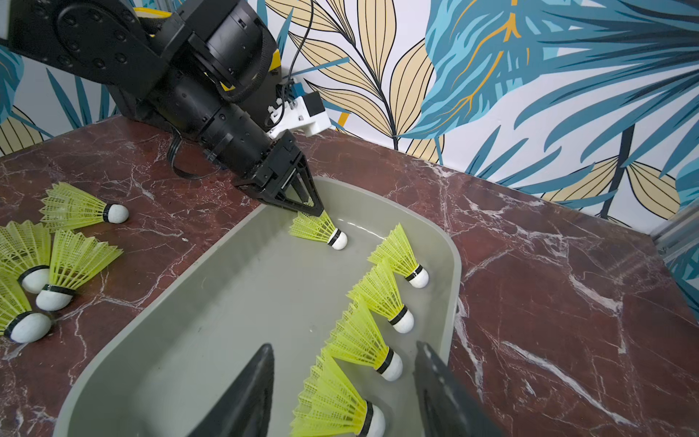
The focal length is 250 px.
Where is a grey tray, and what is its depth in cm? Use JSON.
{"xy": [263, 290], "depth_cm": 31.1}
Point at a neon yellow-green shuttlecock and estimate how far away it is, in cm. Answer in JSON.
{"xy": [394, 251], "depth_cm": 31.3}
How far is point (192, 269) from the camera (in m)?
0.258
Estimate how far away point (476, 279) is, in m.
0.353
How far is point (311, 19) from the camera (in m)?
0.474
